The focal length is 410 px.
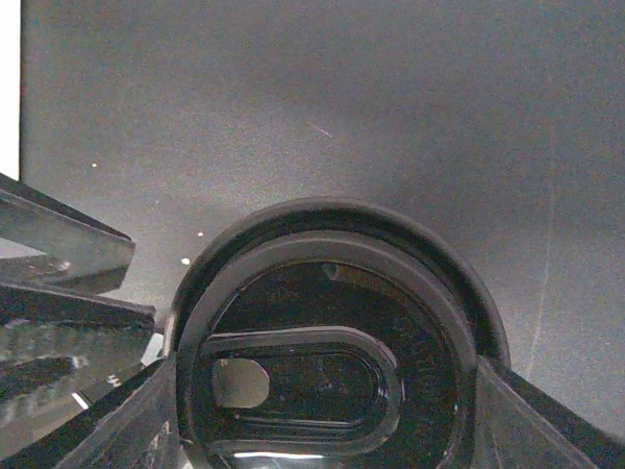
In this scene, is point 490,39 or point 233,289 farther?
point 490,39

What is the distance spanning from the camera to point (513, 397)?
0.075 m

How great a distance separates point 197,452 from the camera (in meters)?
0.093

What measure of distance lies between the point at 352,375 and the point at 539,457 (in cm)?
3.7

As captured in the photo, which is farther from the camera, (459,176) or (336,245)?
(459,176)

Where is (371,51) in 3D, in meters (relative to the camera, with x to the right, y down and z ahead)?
(0.027, -0.085, 0.189)

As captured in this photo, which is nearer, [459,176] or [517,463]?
[517,463]

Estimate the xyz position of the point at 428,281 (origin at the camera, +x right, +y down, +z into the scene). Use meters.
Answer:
(0.024, 0.010, 0.084)

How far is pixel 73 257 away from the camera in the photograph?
9.4 cm

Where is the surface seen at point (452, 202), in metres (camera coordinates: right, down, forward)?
(0.063, -0.014, 0.184)

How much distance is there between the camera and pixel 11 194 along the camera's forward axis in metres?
0.079

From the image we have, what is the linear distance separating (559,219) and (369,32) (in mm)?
119

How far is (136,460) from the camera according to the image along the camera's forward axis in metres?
0.080

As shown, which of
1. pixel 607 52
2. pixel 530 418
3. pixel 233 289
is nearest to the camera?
pixel 530 418

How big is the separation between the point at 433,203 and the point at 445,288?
0.343 ft

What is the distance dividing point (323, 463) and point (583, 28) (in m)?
0.191

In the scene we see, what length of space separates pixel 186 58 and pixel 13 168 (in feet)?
0.430

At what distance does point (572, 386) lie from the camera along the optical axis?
0.574ft

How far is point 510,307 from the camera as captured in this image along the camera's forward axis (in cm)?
18.0

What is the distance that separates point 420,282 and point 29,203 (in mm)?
81

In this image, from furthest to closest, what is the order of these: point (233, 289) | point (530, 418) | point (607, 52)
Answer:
1. point (607, 52)
2. point (233, 289)
3. point (530, 418)

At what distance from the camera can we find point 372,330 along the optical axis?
3.50 inches

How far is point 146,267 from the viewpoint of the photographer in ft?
0.743
